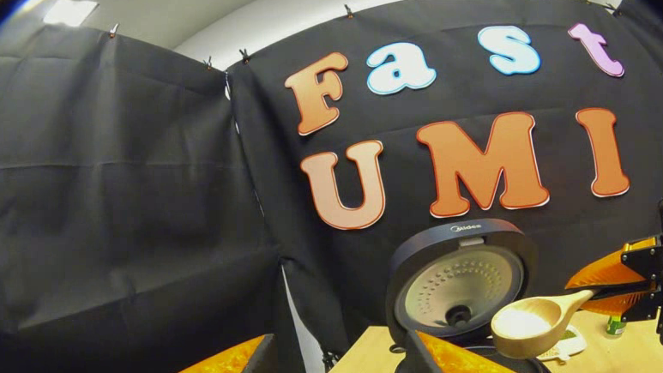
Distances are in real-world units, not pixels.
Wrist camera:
* **measured distance the spot at (x=213, y=152) to the spot at (x=193, y=266):** 20 in
* **the spot at (x=213, y=152) distance from viewpoint:** 39 in
* **sensor-to-spot at (x=316, y=120) distance:** 39 in
* **how much farther the spot at (x=381, y=105) is than the spot at (x=547, y=105):** 11 in
* **the spot at (x=263, y=207) depth value:** 45 in
* **sensor-to-spot at (x=127, y=181) distance:** 24 in
* **the spot at (x=193, y=266) depth from viewpoint:** 28 in
